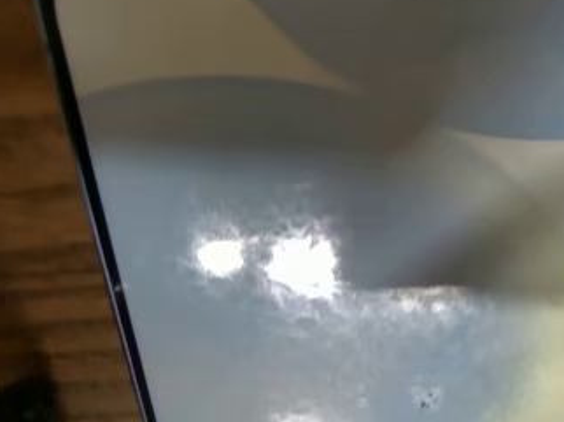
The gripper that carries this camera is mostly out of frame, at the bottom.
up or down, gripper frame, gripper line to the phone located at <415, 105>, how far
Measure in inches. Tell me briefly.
2.1 in up in the tool frame.

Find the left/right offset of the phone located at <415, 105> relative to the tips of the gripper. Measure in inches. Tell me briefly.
Just about 0.4 in right.

